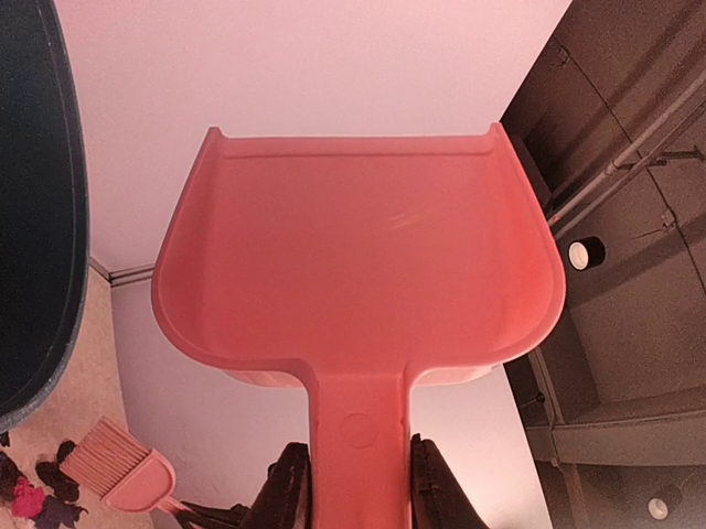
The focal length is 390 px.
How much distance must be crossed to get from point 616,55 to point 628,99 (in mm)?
337

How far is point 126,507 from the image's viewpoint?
344 millimetres

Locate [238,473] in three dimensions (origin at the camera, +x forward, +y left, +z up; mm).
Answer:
(771, 261, -472)

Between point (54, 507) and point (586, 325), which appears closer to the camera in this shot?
point (54, 507)

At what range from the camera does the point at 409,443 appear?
0.086 m

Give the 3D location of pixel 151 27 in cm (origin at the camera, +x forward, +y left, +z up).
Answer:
(35.9, 24.1, 28.3)

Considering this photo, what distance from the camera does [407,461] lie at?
0.273 feet

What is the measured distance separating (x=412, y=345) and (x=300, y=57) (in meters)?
0.488

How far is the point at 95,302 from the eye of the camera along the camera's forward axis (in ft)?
2.349

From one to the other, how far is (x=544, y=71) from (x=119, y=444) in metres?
3.566

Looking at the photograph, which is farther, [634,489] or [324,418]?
[634,489]

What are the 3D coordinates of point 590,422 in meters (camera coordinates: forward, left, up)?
(2.568, -1.909, -1.274)

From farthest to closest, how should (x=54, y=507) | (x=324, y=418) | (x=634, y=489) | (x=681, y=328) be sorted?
(x=634, y=489) > (x=681, y=328) > (x=54, y=507) > (x=324, y=418)

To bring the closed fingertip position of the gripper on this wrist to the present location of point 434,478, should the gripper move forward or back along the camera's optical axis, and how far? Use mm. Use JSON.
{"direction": "back", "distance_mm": 22}

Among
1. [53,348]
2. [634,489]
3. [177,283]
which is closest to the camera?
[177,283]

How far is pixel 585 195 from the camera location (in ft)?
6.397

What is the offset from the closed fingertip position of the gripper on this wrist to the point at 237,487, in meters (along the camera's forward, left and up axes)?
(0.662, 0.265, -0.453)

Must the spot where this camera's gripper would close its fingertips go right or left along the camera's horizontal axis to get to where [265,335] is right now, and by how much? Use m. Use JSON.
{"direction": "left", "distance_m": 0.033}

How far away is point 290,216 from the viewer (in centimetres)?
16.1

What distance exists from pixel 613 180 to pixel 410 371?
233.2 centimetres

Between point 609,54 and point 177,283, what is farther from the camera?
point 609,54

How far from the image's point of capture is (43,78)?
17.6 centimetres

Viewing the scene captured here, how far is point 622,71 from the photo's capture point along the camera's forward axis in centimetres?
204.5

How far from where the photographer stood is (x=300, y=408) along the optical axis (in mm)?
851

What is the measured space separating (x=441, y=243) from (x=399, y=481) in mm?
97

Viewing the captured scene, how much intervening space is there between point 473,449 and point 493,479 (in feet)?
0.348

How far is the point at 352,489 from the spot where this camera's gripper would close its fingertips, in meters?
0.014
